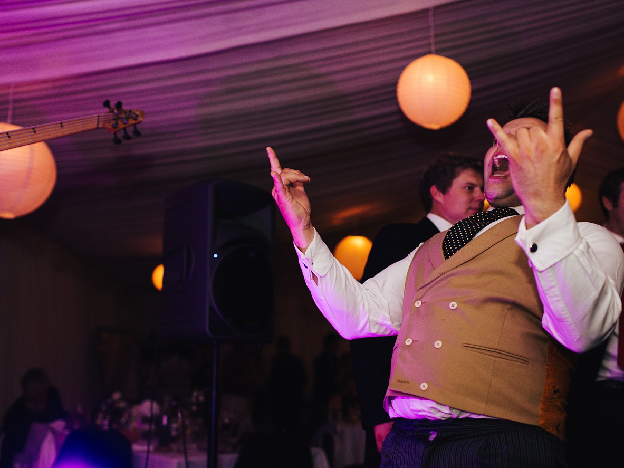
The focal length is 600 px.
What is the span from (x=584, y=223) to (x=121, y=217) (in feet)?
14.5

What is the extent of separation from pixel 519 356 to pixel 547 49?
304 centimetres

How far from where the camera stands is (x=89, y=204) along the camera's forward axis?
4.81 m

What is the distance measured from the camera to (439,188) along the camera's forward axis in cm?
211

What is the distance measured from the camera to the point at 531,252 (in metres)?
0.93

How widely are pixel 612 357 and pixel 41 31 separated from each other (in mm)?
2602

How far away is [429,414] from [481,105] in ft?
10.8

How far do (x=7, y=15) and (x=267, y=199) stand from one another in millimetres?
1274

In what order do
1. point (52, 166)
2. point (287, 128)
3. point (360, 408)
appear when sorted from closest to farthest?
point (360, 408) < point (52, 166) < point (287, 128)

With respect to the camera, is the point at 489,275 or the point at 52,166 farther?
the point at 52,166

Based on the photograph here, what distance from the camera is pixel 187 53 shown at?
284 centimetres

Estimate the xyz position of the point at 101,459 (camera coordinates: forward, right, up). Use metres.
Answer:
(2.84, -1.00, -1.07)

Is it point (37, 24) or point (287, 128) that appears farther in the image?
point (287, 128)

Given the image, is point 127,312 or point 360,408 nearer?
point 360,408

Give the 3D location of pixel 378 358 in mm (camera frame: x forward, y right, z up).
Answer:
(1805, 200, -375)

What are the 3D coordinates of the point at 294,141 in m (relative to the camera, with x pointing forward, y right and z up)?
(3.91, -0.12, 0.60)

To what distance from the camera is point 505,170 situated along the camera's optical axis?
50.1 inches

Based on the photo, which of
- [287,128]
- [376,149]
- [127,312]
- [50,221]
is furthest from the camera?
[127,312]

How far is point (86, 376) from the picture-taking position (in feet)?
21.9

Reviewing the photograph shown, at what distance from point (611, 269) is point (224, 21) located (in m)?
2.18

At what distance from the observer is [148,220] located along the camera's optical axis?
5166 mm

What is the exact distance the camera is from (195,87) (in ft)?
10.6

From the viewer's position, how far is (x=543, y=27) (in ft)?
11.1
